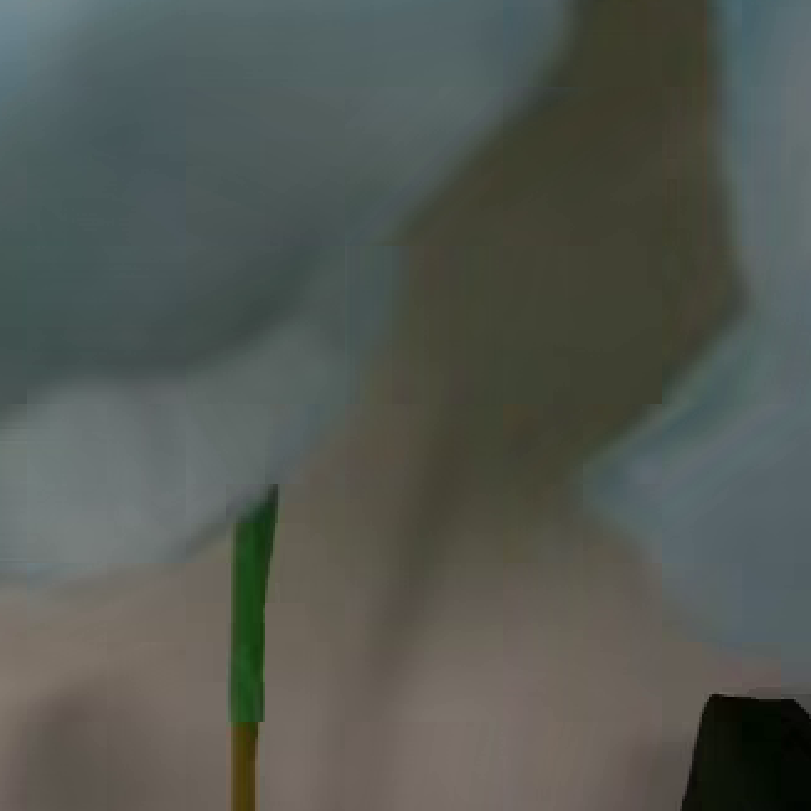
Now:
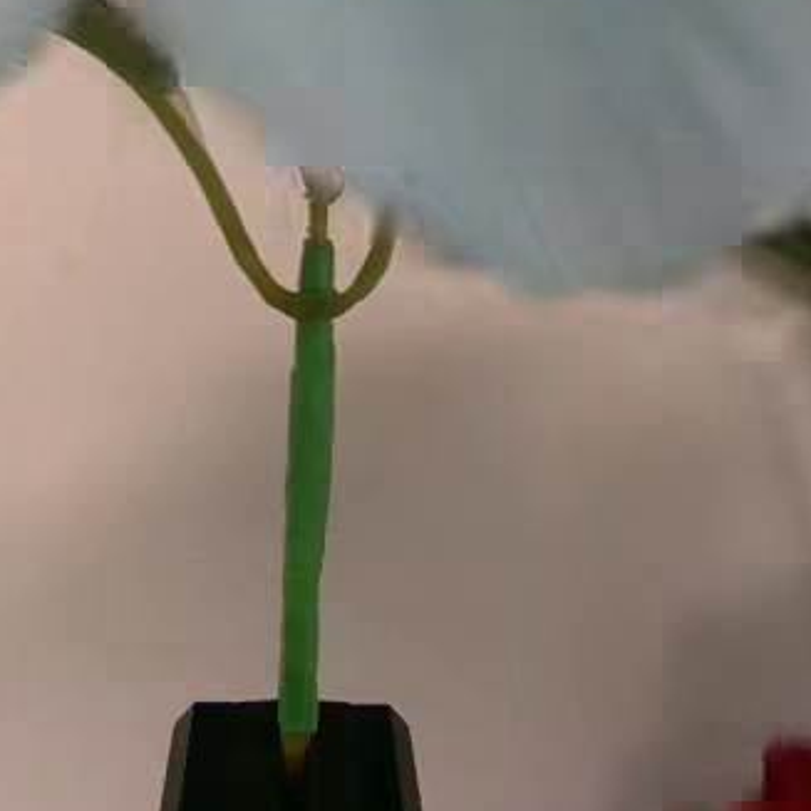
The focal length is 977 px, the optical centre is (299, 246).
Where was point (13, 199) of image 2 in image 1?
out of view
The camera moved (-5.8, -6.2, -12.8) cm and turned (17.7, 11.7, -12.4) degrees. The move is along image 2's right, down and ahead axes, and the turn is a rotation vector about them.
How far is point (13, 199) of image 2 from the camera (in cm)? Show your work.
Match in image 1: out of view, so can't triangulate
Depth by eye ≈ 29.3 cm
